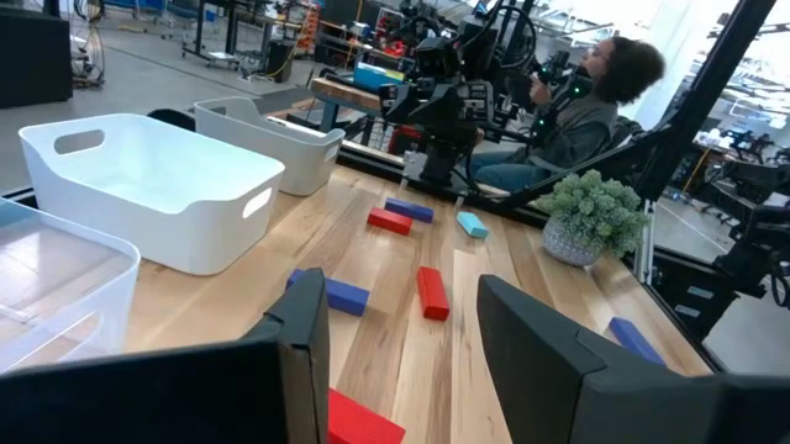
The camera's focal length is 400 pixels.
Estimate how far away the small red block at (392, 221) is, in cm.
55.8
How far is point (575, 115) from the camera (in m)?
1.733
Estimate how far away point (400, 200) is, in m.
0.633
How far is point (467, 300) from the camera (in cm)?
45.2
